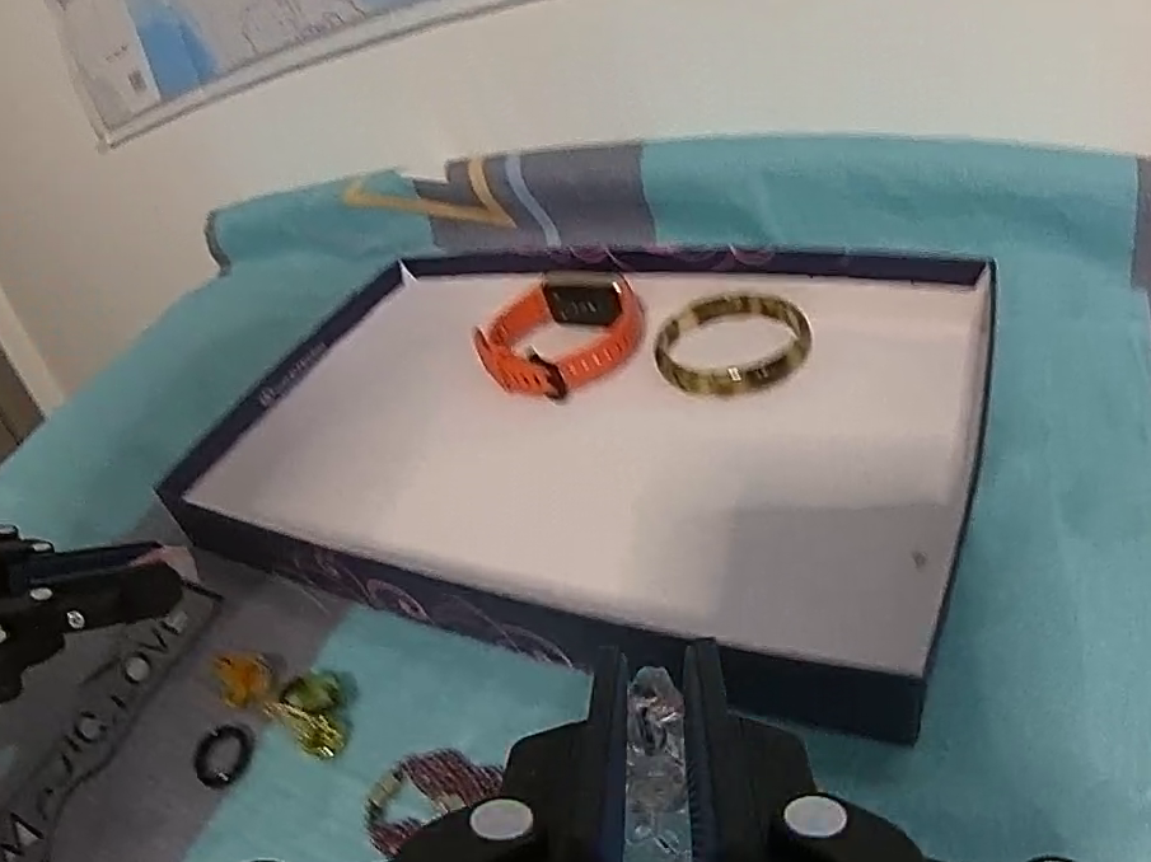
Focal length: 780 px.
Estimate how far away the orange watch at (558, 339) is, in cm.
33.0
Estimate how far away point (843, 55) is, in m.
0.33
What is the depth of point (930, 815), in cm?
15.9
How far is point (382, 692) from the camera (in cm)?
22.3
